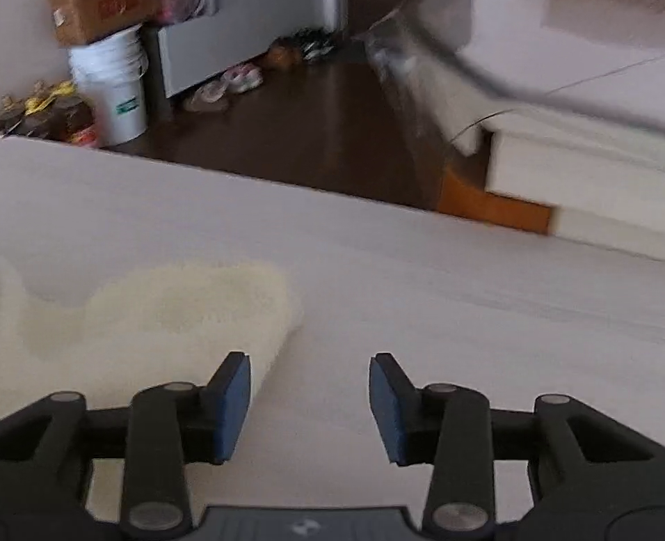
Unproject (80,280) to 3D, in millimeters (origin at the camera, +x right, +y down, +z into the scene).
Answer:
(-149, 8, 283)

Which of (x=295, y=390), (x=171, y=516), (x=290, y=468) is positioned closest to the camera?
(x=171, y=516)

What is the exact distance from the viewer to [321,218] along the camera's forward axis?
338 mm

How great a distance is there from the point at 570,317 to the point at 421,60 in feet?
0.61

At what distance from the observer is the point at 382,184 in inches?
68.99

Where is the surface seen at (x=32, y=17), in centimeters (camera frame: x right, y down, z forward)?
(-121.3, -101.7, 166.5)

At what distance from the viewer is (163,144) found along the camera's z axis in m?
2.03

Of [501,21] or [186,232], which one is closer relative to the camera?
[186,232]

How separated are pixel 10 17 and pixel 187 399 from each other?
218.3cm

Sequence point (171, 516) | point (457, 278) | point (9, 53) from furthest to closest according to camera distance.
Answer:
point (9, 53), point (457, 278), point (171, 516)

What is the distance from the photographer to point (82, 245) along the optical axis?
31.2 cm

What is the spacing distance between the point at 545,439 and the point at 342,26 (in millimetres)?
3627

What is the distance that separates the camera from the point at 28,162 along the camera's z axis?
0.42 meters

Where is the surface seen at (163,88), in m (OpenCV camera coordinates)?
(-0.742, -0.802, 2.112)

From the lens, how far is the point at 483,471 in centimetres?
6.8

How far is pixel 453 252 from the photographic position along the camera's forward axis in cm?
30.6

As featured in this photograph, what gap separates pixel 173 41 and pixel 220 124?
437 millimetres

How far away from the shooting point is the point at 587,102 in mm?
259

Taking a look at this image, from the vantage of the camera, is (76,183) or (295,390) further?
(76,183)

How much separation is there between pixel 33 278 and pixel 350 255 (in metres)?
0.20

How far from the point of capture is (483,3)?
0.54 m

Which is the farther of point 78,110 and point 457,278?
point 78,110

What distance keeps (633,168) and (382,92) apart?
242.3 centimetres
